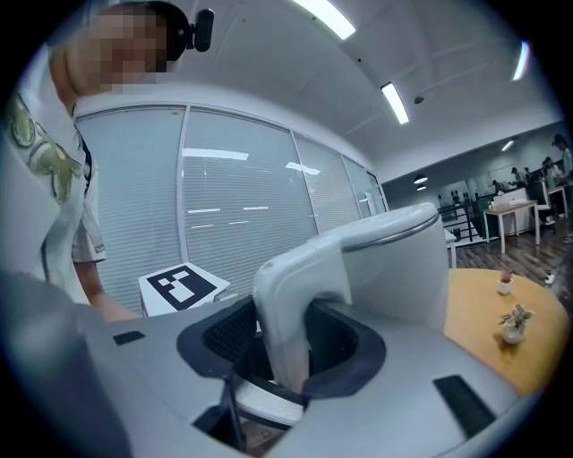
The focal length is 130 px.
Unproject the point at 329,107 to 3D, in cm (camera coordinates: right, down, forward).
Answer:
(82.4, -231.7, 199.9)

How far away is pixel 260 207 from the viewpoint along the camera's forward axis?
0.948m

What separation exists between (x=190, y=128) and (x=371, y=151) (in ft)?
12.889

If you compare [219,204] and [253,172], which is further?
[253,172]

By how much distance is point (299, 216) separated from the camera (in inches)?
45.11

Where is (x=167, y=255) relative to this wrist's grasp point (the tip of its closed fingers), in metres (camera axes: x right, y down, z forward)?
(-0.604, 0.084, 0.457)

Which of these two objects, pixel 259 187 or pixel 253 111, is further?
pixel 253 111

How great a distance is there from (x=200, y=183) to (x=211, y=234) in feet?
1.081

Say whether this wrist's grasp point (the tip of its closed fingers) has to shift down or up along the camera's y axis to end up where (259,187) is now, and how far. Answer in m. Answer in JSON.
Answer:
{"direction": "up", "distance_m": 0.365}

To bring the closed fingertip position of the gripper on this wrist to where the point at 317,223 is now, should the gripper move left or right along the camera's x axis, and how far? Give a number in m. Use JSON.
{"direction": "right", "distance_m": 0.306}

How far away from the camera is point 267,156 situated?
107.9 cm

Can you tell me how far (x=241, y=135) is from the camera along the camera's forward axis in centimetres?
96.7

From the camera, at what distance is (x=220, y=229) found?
2.510 feet

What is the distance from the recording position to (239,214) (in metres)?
0.851

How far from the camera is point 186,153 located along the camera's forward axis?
2.289ft

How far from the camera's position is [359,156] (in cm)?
250.9

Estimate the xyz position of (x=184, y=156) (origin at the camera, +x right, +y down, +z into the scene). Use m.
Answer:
(-0.649, -0.470, 0.688)

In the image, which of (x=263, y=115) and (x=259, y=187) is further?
(x=263, y=115)

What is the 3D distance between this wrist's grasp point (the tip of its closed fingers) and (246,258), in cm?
76.6

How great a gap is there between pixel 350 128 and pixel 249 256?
11.501 feet

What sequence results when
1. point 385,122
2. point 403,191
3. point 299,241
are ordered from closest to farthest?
point 299,241, point 385,122, point 403,191

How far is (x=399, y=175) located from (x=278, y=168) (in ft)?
10.888

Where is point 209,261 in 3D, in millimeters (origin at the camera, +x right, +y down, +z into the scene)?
(-431, 184, 690)

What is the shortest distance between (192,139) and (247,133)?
47.3cm

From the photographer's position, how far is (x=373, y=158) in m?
2.970

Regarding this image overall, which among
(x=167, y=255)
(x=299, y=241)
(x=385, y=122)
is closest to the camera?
(x=167, y=255)

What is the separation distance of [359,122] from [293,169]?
105.22 inches
